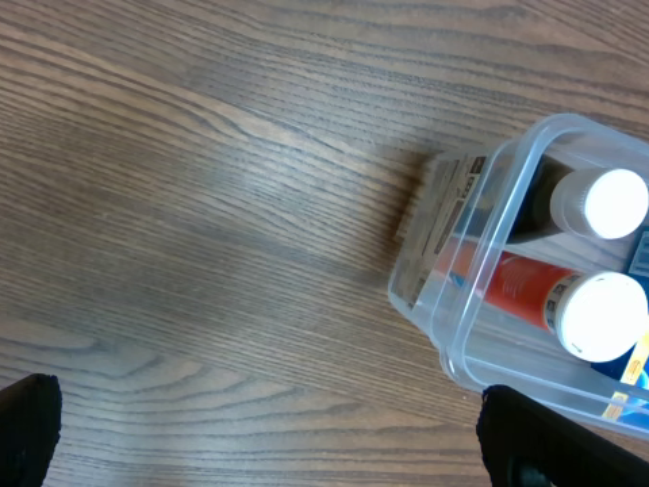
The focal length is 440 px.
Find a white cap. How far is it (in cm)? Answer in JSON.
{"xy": [598, 207], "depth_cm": 17.9}
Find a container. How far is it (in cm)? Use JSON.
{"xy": [496, 351], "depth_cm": 31.7}
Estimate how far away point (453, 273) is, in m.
0.213
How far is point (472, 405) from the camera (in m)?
0.321
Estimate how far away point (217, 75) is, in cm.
25.6
